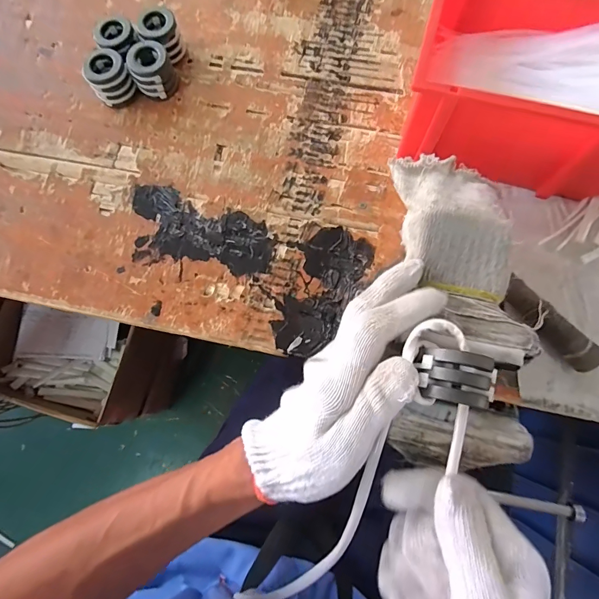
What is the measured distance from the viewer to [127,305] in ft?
1.32

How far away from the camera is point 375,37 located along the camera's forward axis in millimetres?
476

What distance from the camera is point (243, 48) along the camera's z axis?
478 millimetres

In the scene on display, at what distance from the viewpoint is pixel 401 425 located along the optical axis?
244 mm

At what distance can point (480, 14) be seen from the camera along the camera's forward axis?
0.38 m

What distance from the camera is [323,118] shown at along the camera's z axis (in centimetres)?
44.7

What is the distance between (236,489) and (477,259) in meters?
0.24

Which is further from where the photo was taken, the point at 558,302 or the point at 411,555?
the point at 558,302

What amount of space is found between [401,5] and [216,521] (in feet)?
2.05

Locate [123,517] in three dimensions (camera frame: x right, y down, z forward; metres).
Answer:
(-0.125, 0.156, 0.263)

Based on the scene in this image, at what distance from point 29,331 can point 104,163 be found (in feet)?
2.16

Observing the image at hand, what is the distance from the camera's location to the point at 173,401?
1.15 m

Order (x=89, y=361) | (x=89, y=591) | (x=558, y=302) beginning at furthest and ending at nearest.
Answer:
1. (x=89, y=361)
2. (x=558, y=302)
3. (x=89, y=591)

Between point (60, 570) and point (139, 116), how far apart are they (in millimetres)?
459

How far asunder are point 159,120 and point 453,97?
1.109 ft

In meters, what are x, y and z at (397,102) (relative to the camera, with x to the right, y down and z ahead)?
(0.120, -0.241, 0.450)

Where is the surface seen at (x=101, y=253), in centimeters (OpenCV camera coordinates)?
(-22.5, -5.3, 41.6)

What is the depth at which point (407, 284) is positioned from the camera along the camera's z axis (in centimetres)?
26.2

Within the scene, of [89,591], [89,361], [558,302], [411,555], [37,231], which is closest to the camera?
[411,555]

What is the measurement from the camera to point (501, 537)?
20.6 centimetres

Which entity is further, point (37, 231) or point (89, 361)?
point (89, 361)

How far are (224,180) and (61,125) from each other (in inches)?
8.82

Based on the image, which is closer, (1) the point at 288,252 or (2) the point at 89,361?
(1) the point at 288,252
